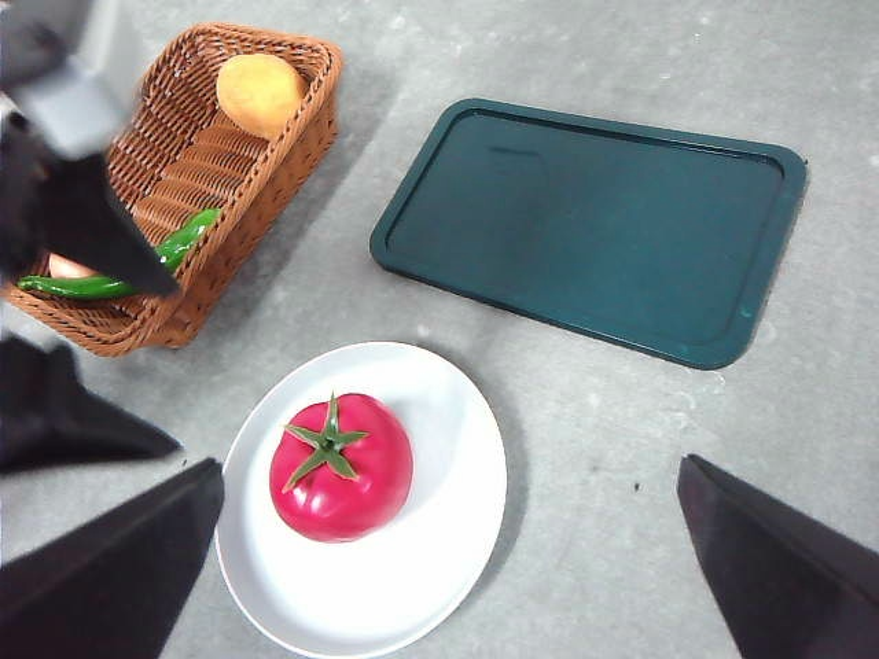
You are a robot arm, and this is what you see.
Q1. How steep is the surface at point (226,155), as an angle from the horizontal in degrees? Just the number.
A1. 1

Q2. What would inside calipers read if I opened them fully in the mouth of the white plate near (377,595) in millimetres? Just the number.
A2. 172

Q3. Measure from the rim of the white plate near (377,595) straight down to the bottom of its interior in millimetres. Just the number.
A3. 14

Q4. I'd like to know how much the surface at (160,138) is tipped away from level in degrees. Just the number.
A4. 74

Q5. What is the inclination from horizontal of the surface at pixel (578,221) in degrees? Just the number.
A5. 1

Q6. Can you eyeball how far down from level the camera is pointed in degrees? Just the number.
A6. 59

